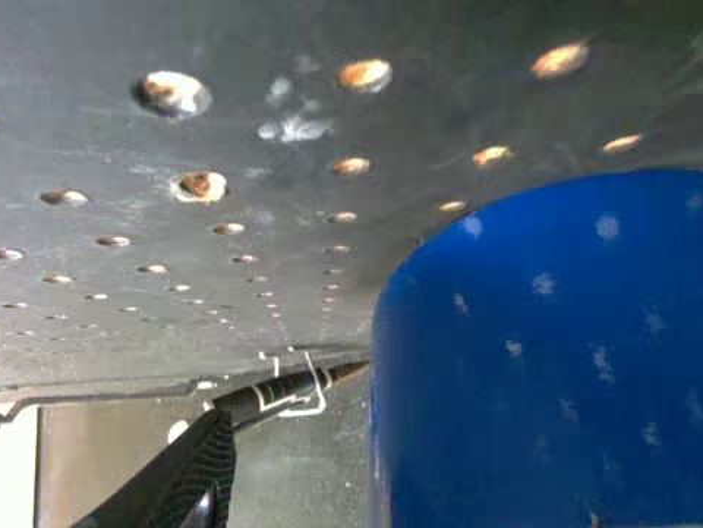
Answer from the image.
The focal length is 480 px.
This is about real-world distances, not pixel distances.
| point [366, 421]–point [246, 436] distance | 161 millimetres. |
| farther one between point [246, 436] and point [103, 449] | Point [103, 449]. |
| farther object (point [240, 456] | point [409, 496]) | Point [240, 456]. |
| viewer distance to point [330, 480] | 412 millimetres. |
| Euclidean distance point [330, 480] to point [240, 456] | 127 millimetres. |
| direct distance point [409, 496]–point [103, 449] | 802 millimetres. |
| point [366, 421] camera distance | 395 millimetres. |
